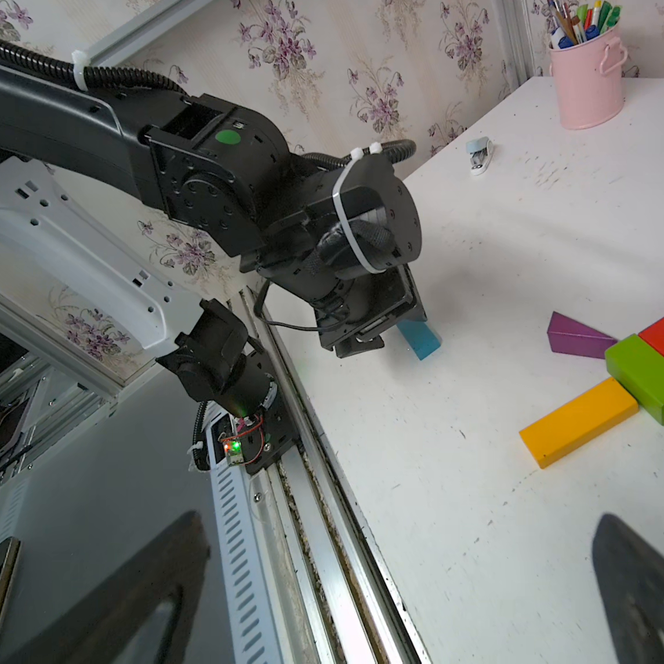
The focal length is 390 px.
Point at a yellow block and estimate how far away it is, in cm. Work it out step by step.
Location: (603, 406)
Edges: (530, 451), (627, 392)
Size in the image = √((627 − 530)² + (451 − 392)²) = 114 px
Actual size ≈ 9.1 cm
Distance from the camera = focal length × actual size ÷ size in the image = 390 × 9.1 ÷ 114 = 31.1 cm
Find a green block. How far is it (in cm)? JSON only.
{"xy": [654, 382], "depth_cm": 30.1}
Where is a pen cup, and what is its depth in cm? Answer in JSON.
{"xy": [584, 65], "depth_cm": 55.7}
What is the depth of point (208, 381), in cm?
42.2
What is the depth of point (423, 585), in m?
0.31
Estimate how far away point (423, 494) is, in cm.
35.1
